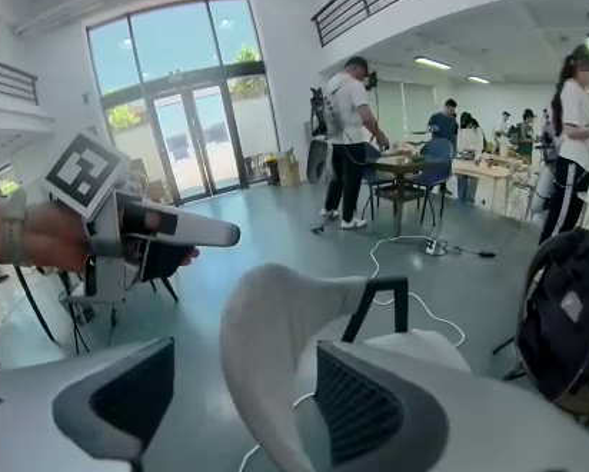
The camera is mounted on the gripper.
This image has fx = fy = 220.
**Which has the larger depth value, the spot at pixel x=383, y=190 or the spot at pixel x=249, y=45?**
the spot at pixel x=249, y=45

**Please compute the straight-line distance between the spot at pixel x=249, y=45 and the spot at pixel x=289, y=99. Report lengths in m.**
1.50 m

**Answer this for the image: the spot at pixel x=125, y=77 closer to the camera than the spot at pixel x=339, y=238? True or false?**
false

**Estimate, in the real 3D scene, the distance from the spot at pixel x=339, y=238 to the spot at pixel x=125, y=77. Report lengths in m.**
5.03 m

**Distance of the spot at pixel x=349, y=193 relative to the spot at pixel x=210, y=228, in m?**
2.09 m

